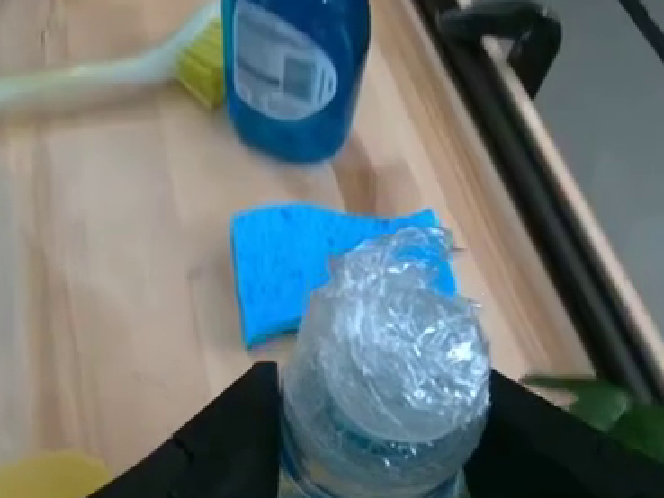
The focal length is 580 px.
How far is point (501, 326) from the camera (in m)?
0.290
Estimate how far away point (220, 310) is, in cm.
28.1
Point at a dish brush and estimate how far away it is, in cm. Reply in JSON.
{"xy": [184, 60], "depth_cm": 32.8}
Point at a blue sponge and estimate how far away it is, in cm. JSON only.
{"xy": [287, 238], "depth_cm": 28.2}
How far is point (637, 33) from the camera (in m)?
1.772
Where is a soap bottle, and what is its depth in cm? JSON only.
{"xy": [296, 2], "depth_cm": 24.4}
